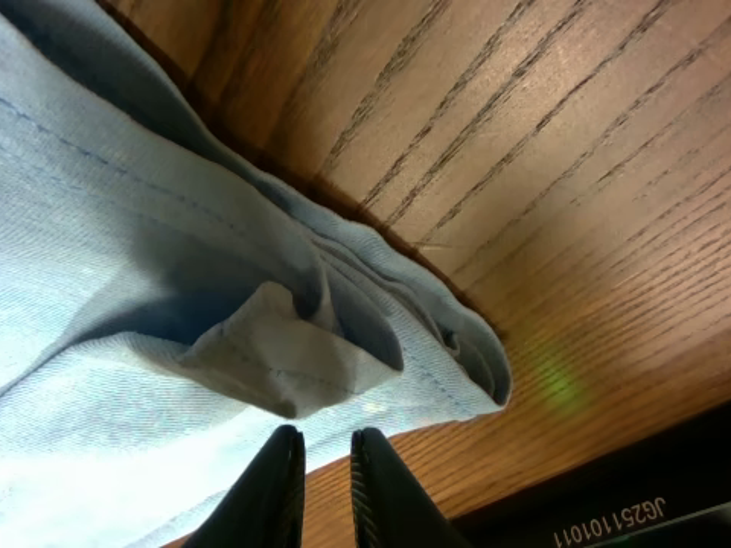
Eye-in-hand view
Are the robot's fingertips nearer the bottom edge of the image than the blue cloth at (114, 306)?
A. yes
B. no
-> A
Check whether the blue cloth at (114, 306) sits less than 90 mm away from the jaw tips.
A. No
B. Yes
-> B
